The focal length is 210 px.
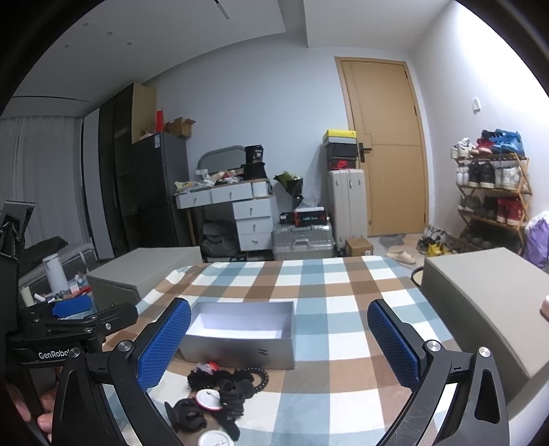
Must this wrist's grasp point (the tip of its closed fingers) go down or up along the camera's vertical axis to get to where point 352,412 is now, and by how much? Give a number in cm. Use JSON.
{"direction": "down", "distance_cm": 17.0}

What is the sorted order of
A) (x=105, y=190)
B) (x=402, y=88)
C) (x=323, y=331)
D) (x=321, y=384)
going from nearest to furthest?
(x=321, y=384), (x=323, y=331), (x=402, y=88), (x=105, y=190)

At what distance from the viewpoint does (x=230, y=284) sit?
1.855ft

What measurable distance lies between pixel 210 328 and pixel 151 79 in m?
3.430

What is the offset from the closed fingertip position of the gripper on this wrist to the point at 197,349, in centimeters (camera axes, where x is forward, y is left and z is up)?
(14.4, 12.7, -13.2)

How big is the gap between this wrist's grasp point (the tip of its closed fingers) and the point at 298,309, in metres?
0.311

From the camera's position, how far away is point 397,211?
6.856ft

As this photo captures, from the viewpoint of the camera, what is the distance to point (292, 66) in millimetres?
1793

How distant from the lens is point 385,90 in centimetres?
171.8

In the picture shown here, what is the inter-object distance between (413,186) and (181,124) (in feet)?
8.878

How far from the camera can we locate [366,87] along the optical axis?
69.05 inches

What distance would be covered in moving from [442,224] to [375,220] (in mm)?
801

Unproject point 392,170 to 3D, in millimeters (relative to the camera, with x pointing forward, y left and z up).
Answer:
(1980, -1202, 733)

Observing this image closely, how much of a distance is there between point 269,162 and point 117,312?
7.198 ft

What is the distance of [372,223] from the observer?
85.36 inches

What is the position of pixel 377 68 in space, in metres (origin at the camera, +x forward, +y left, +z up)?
(1.647, -1.109, 1.958)

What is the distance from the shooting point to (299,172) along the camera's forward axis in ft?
6.981

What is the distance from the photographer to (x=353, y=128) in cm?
191.9

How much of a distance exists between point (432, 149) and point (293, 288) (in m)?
2.385

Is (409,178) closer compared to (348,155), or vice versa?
(348,155)

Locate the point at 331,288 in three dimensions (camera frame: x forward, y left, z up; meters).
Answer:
(0.485, -0.120, -0.119)

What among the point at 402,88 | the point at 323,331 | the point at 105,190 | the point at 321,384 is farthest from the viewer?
the point at 105,190

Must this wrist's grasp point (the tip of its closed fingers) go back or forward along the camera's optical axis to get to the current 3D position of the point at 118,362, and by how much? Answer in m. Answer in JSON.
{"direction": "back", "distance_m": 0.078}

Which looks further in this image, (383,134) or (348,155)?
(383,134)

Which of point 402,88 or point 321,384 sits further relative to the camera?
point 402,88

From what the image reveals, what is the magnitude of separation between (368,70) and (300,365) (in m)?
2.697

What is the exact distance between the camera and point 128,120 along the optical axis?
175.4 centimetres
